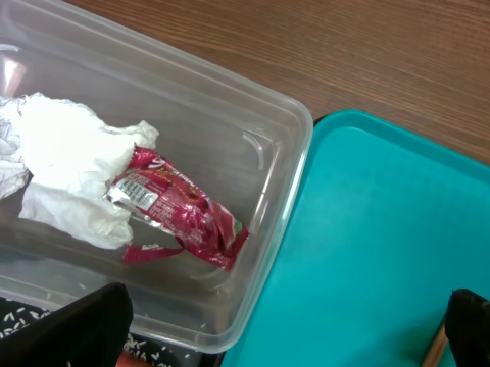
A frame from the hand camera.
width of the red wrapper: 0.042m
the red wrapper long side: 0.121m
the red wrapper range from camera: 0.250m
